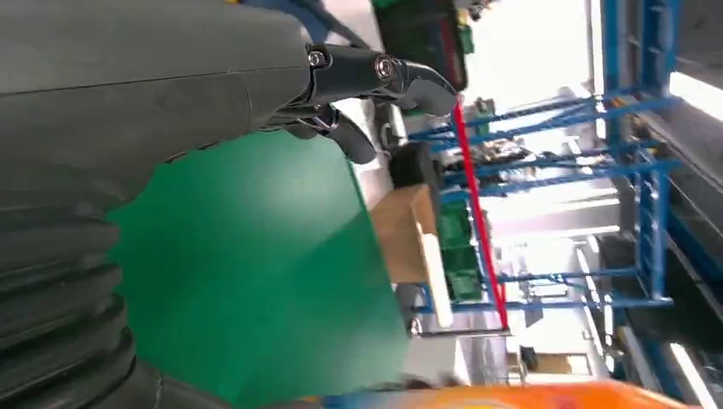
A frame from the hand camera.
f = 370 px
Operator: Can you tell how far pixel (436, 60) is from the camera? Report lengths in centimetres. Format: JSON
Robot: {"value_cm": 152.9}
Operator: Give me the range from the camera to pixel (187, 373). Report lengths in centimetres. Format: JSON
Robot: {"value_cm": 36.2}
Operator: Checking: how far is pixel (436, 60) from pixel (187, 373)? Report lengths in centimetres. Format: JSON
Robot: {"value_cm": 148.3}
